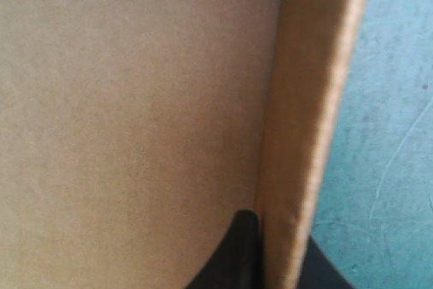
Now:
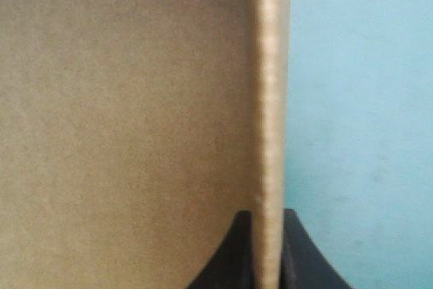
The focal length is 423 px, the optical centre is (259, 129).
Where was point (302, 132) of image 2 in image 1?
out of view
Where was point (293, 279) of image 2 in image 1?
on the gripper
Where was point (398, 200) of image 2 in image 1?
out of view
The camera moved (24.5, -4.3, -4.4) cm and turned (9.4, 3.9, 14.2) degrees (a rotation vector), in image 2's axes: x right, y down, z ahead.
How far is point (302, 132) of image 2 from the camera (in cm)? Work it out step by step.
Same point in image 1: out of view, so can't triangulate
Depth by eye ≈ 25.8 cm
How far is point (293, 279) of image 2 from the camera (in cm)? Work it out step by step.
Same point in image 1: it moves with the camera, so can't triangulate
Depth by eye ≈ 8.3 cm
